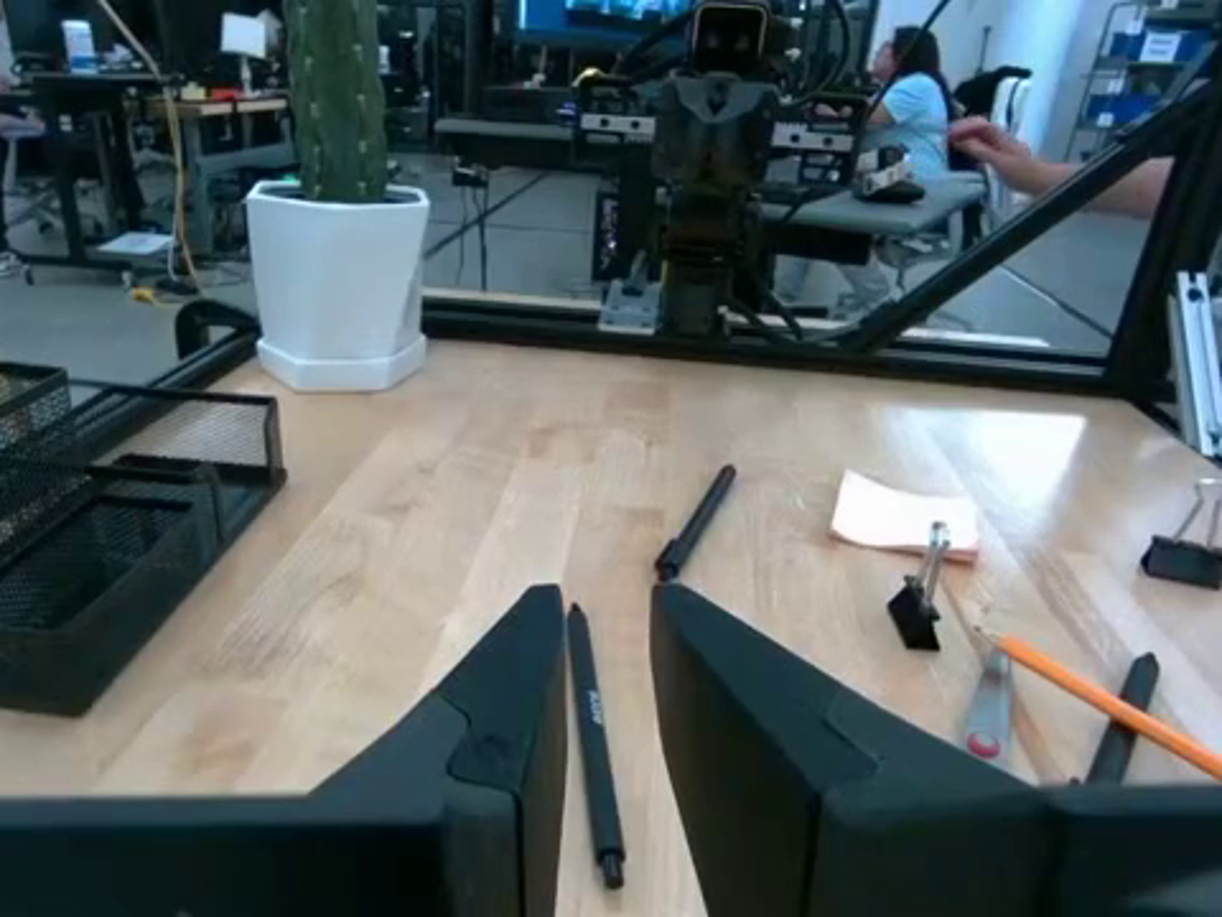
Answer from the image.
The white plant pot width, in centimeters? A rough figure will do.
Just about 12 centimetres.
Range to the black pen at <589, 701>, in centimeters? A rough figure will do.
Roughly 32 centimetres.
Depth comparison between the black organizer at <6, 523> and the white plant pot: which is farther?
Looks like the white plant pot.
